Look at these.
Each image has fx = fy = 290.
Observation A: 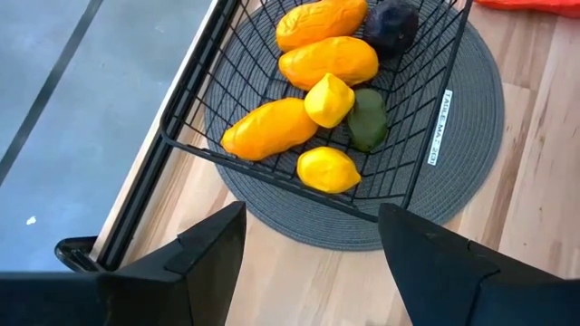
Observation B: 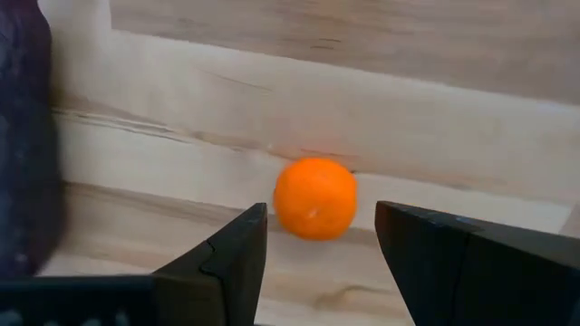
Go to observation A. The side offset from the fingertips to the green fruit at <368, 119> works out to 7 centimeters to the right.
